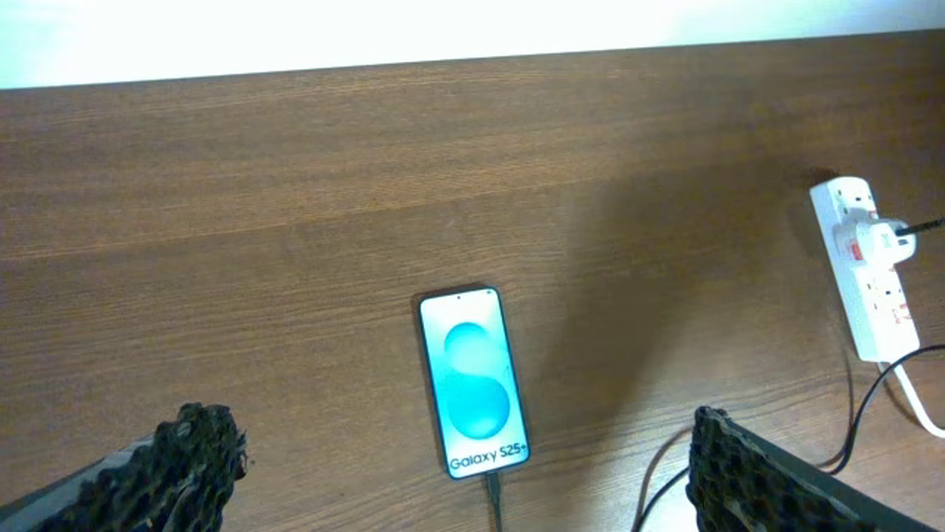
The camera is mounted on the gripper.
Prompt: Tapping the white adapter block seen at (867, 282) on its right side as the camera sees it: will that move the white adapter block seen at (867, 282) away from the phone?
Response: No

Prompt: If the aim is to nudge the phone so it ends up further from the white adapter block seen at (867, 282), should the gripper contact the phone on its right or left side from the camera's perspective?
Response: Right

